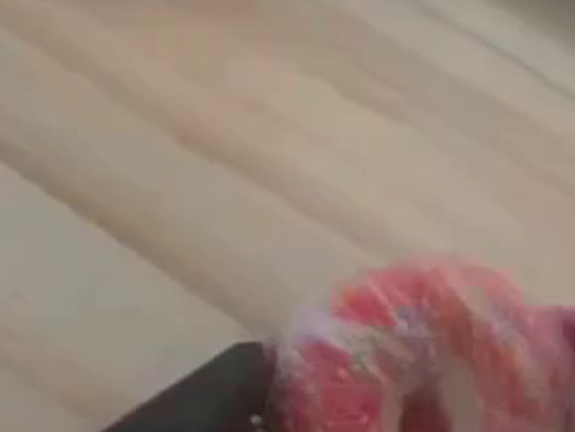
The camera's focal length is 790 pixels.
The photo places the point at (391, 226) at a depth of 16.4 cm.
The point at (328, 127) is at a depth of 17.6 cm.
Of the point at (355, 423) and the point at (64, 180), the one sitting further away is the point at (64, 180).
